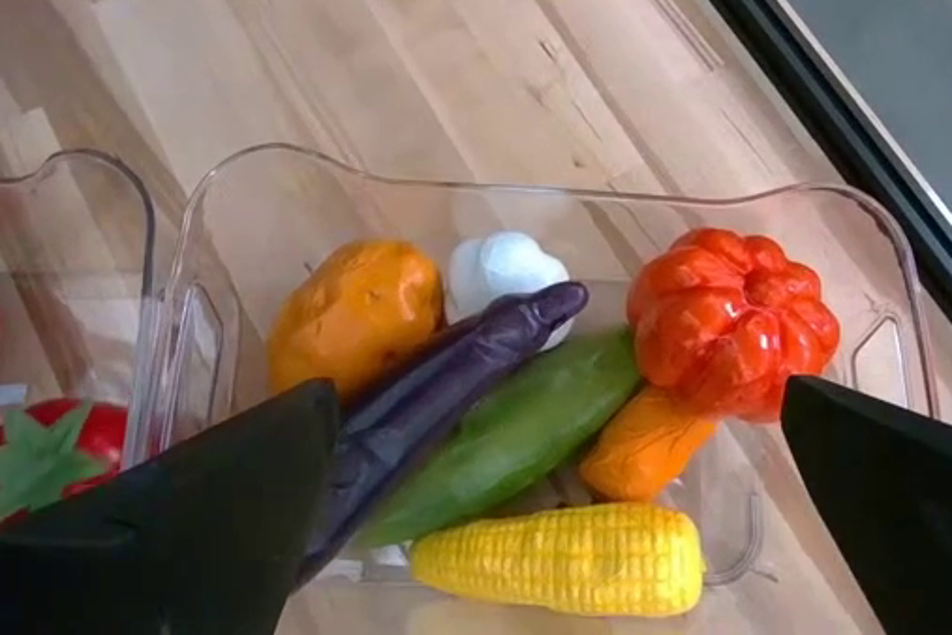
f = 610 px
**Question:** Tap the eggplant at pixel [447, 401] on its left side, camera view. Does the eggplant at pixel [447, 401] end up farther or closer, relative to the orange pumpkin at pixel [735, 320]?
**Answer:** closer

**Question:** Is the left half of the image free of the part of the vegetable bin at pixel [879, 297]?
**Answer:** yes

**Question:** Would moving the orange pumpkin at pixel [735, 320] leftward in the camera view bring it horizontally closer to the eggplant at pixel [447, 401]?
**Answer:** yes

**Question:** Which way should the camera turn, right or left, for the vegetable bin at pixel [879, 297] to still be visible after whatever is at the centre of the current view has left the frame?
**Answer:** right

